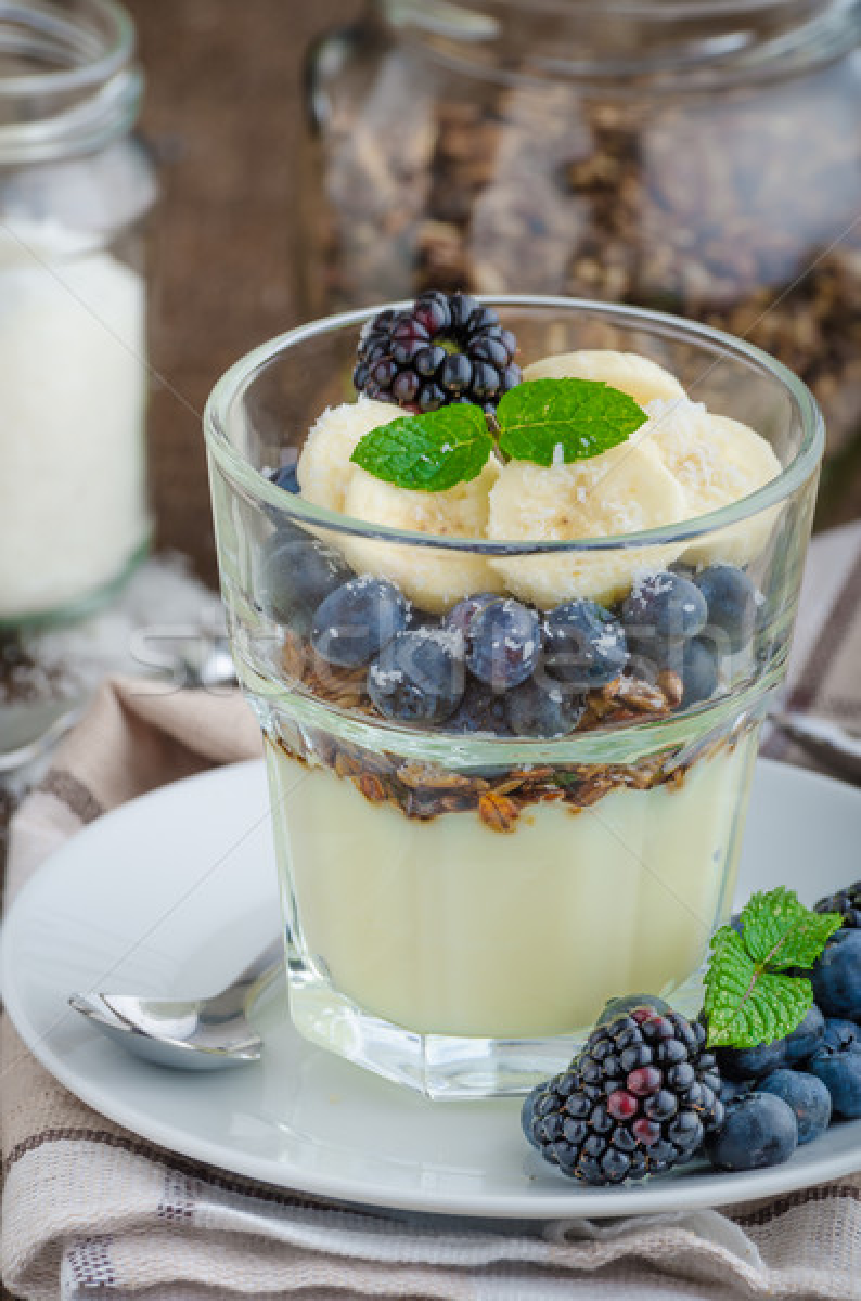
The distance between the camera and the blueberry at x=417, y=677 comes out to 0.358 meters.
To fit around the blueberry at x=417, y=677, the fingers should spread 0.013 meters.
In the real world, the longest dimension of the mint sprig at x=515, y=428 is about 0.039 meters.
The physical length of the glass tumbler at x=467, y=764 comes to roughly 0.109 meters.
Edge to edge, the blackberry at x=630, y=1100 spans 0.020 meters.
